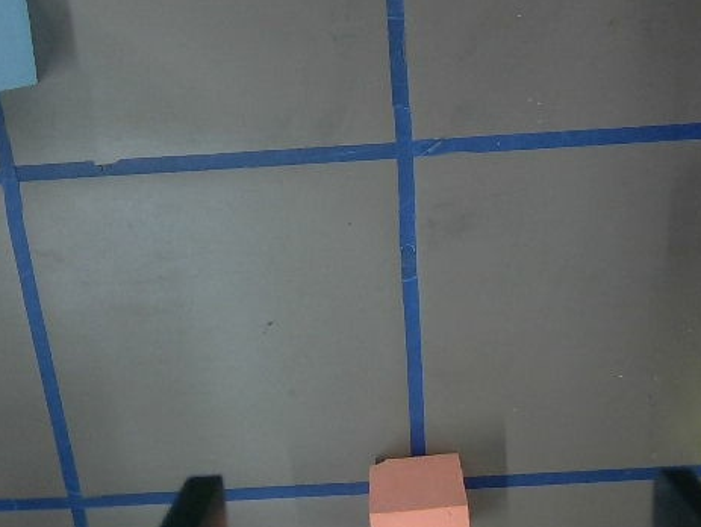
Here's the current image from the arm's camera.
point 185,505 range from camera: 13.5 cm
distance from camera to point 105,247: 45.5 cm
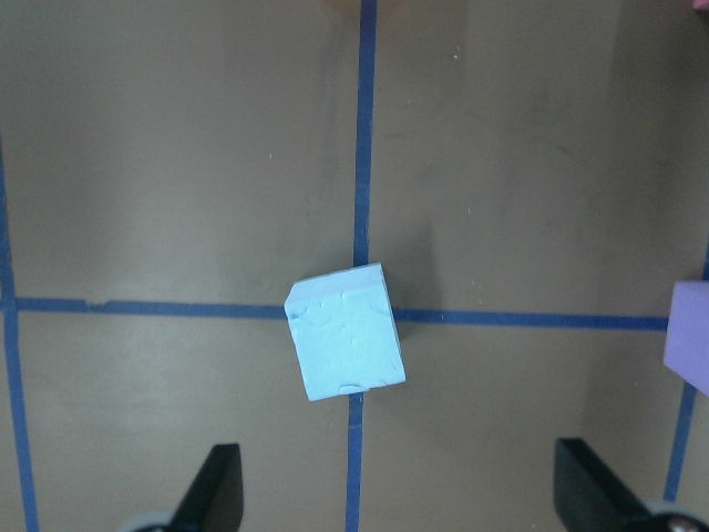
point 301,403 range from camera: 37.0 cm
distance from camera to point 350,268: 34.8 cm
